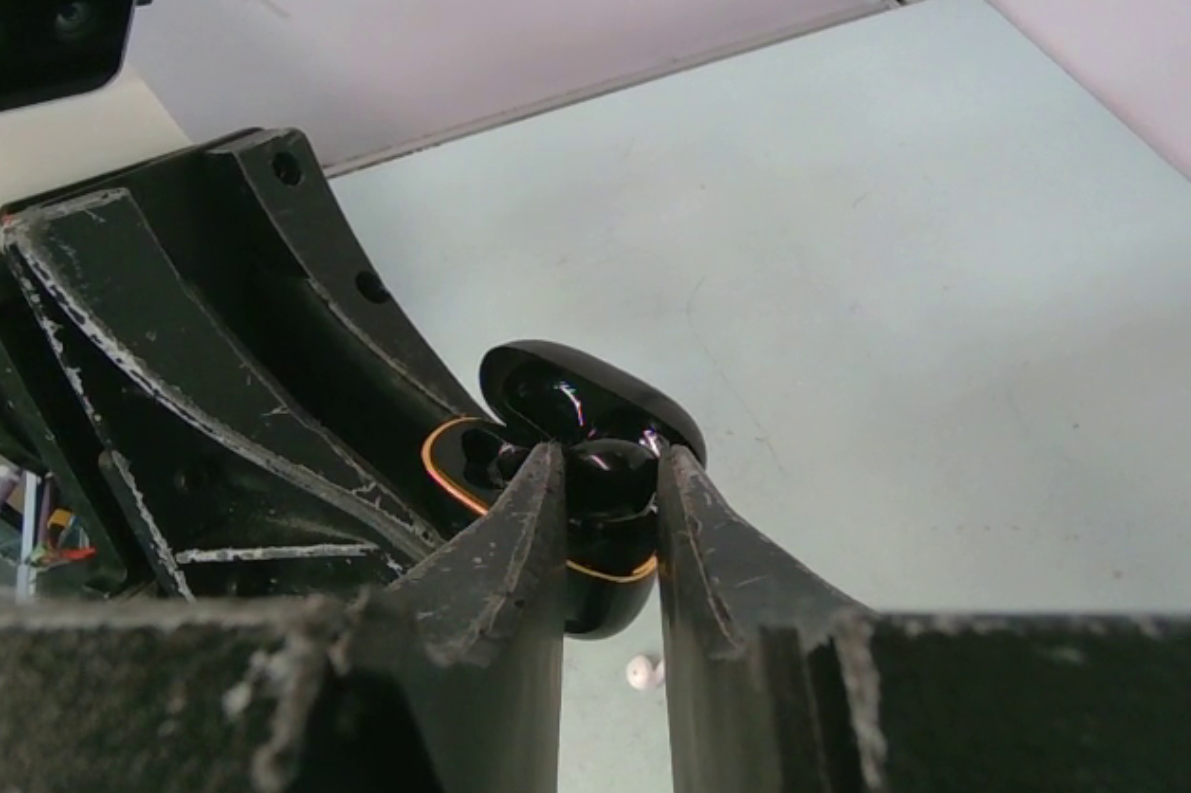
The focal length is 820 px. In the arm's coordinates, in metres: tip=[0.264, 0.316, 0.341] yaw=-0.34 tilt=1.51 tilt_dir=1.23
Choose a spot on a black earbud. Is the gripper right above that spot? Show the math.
Black earbud: at (615, 475)
Where the gripper would land: (665, 776)
Gap right in the image ≈ 0.000 m
Gap up in the image ≈ -0.001 m
Image right, in the arm's axes = (cos(yaw), sin(yaw)) = (cos(-0.34), sin(-0.34)) = (0.943, -0.333)
Image up, in the arm's axes = (-sin(yaw), cos(yaw)) = (0.333, 0.943)
Move = gap right · image right + gap up · image up = 0.000 · (0.943, -0.333) + (-0.001) · (0.333, 0.943) = (0.000, -0.001) m
Goal = tip + move = (0.264, 0.316) + (0.000, -0.001) = (0.264, 0.315) m
Distance to move = √(0.000² + (-0.001)²) = 0.001 m
Lined up (within 0.02 m)? 0.001 < 0.02, so yes
